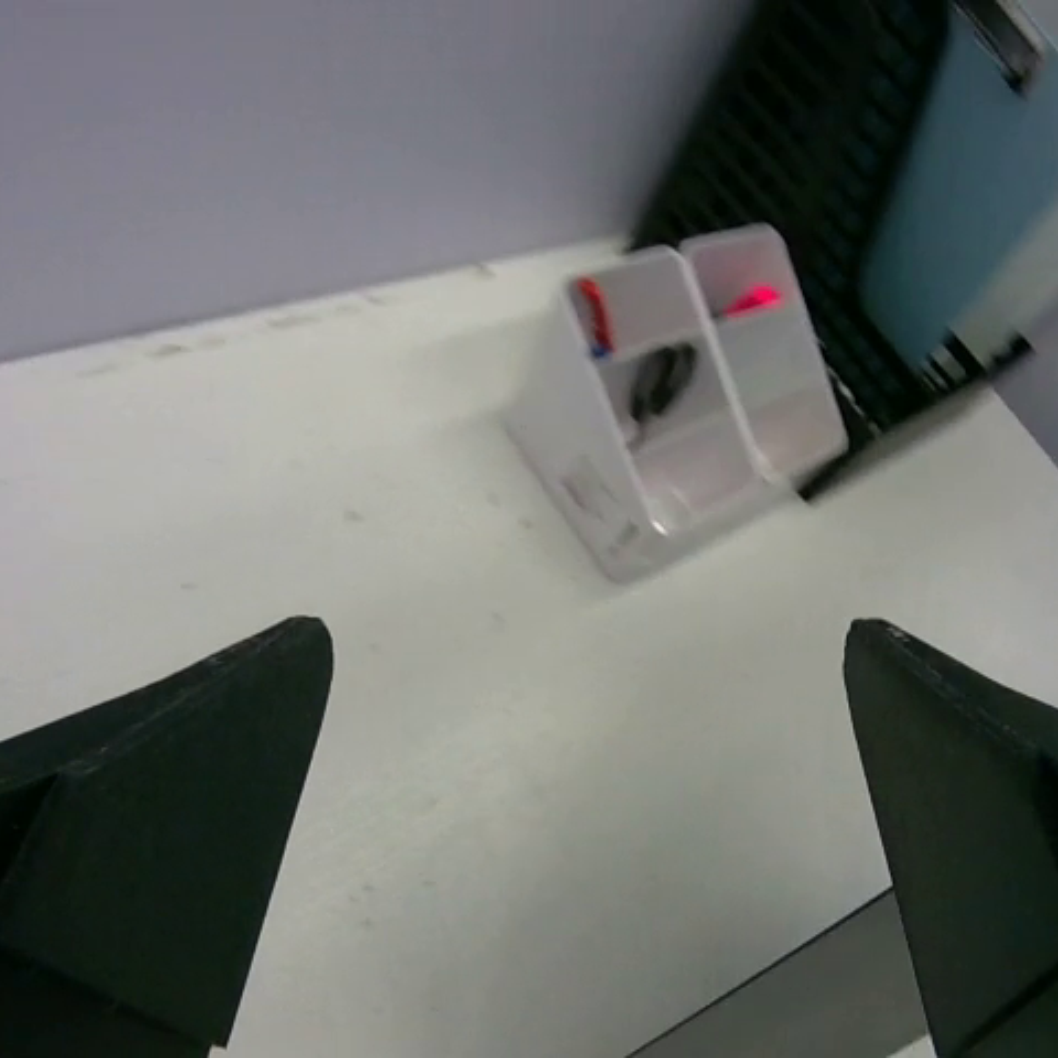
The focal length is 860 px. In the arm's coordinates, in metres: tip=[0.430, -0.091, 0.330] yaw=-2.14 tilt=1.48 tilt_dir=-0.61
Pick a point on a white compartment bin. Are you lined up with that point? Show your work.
White compartment bin: pixel (679, 408)
Spot straight below the gripper: (345, 932)
Gap right in the picture ≈ 0.154 m
Gap up in the picture ≈ 0.317 m
Picture right, in the arm's axes = (cos(yaw), sin(yaw)) = (cos(-2.14), sin(-2.14)) = (-0.539, -0.842)
Picture up, in the arm's axes = (-sin(yaw), cos(yaw)) = (0.842, -0.539)
Move = gap right · picture right + gap up · picture up = 0.154 · (-0.539, -0.842) + 0.317 · (0.842, -0.539) = (0.184, -0.301) m
New position = tip + move = (0.430, -0.091) + (0.184, -0.301) = (0.614, -0.392) m
Distance to move = √(0.184² + (-0.301)²) = 0.353 m
Lined up (within 0.02 m)? 0.353 ≥ 0.02, so no
